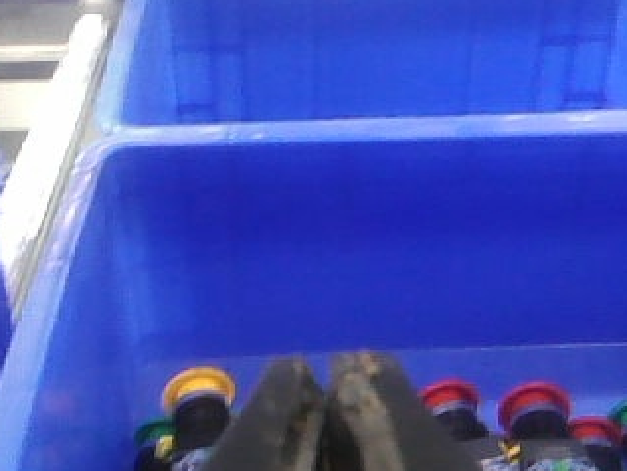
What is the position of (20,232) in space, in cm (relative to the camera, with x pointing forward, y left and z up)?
(71.2, 21.3, 0.2)

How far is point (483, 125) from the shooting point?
548 mm

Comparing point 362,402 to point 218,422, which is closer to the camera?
point 362,402

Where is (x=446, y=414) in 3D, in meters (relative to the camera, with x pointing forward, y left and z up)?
(0.509, -0.069, -0.093)

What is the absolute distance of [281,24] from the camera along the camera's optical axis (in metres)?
0.836

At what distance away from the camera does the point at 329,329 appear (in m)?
0.613

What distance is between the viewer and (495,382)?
1.977 ft

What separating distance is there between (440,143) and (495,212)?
59mm

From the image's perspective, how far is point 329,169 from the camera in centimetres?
54.8

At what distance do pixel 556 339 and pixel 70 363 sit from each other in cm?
32.8

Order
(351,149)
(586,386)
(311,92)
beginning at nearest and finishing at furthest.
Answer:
(351,149) → (586,386) → (311,92)

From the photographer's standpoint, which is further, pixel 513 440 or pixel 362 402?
pixel 513 440

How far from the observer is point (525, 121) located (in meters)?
0.551

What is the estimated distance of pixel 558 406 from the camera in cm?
52.0

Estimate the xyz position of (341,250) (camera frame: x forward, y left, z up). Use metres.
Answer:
(0.579, -0.017, -0.009)

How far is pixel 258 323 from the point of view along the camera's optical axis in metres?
0.607

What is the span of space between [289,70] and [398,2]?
0.370 ft

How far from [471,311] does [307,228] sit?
12.2 cm

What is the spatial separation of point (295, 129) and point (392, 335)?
15.4cm

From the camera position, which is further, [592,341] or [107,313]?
[592,341]

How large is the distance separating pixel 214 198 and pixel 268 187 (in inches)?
1.24

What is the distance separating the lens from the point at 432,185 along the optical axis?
0.556 metres

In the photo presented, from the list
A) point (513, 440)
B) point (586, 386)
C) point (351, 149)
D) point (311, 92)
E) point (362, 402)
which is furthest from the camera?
point (311, 92)
